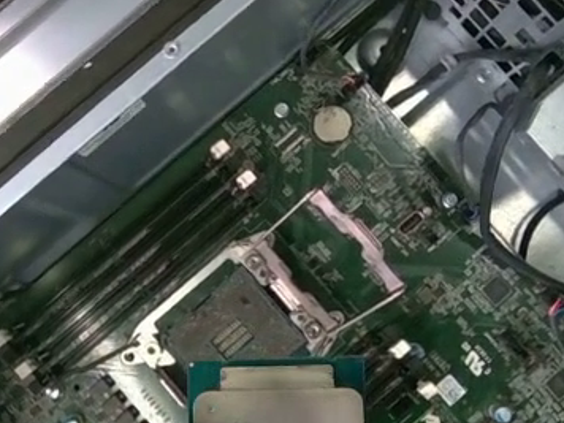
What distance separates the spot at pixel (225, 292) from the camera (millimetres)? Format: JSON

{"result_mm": 326}

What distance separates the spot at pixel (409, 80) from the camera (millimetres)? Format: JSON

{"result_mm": 360}

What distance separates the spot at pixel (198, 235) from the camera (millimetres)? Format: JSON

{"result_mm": 329}

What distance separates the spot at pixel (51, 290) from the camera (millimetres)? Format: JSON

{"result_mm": 323}

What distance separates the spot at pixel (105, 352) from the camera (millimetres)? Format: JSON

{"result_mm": 323}

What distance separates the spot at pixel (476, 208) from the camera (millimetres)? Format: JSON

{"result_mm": 322}

